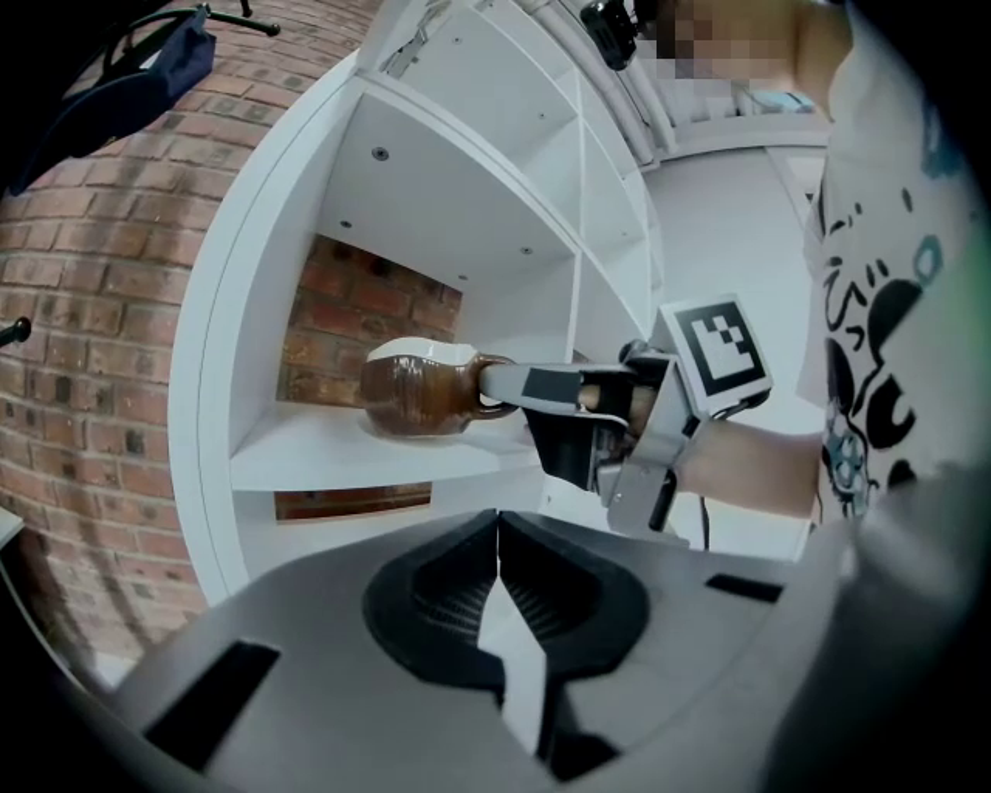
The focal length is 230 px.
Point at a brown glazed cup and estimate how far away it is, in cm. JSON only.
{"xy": [414, 386], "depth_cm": 15.2}
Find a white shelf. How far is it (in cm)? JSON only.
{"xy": [318, 453], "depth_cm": 12.1}
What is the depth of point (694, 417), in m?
0.103
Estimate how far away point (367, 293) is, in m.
0.359
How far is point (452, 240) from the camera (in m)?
0.253
